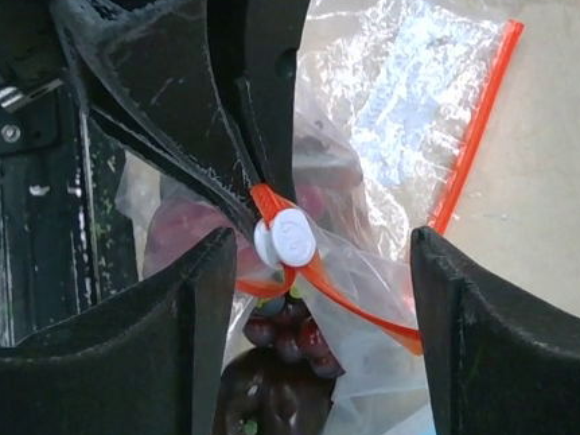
the dark round fruit at 312,345 approach depth from the gripper tips ... 20 millimeters.
